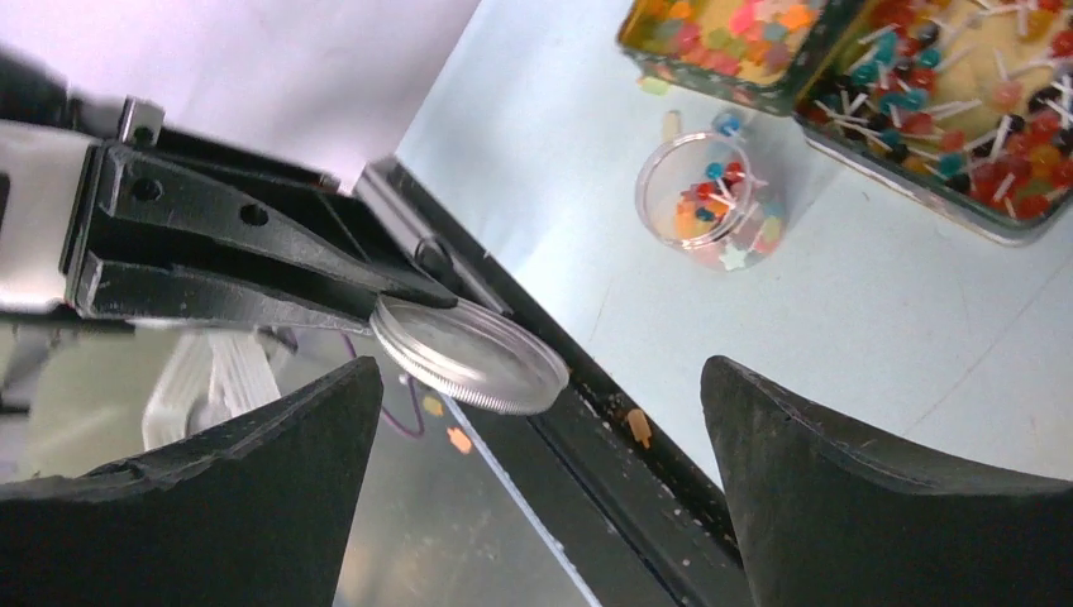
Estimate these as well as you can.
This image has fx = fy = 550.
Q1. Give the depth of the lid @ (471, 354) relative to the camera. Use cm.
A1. 20.3

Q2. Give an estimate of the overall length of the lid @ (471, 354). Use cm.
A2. 7.8

